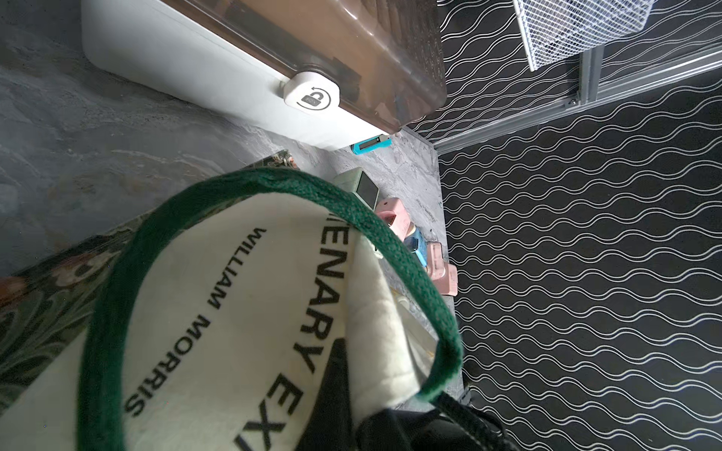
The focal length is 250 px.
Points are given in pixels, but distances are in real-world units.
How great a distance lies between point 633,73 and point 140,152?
0.989 metres

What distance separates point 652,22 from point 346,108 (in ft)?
2.119

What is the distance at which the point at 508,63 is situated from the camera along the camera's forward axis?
559 millimetres

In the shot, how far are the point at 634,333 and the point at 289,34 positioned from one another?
35.81 inches

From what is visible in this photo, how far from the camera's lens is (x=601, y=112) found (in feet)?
2.215

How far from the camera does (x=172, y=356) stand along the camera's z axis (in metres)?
0.097

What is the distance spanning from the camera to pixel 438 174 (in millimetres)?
913

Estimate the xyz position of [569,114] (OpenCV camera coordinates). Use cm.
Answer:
(61.1, -27.1, 72.2)

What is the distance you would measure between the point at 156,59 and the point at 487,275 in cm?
90.1

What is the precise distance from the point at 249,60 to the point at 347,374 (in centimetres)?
23.0

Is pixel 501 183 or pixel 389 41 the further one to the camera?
pixel 501 183

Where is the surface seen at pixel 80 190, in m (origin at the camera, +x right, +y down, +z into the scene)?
(-0.230, -0.019, 0.210)

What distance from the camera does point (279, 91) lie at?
0.258 meters

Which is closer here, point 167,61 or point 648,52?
point 167,61

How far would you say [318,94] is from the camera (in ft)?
0.804

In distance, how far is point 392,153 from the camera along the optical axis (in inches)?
25.05

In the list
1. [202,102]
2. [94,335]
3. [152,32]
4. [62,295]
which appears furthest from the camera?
[202,102]

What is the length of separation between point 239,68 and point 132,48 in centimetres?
7.7

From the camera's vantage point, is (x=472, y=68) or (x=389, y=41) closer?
(x=389, y=41)

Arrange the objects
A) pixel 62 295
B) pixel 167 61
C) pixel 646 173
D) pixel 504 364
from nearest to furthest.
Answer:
pixel 62 295 → pixel 167 61 → pixel 646 173 → pixel 504 364

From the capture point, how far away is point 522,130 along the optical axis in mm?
796

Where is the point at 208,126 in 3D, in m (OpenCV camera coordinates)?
(-0.173, -0.097, 0.293)

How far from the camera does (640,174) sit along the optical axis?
0.616 m
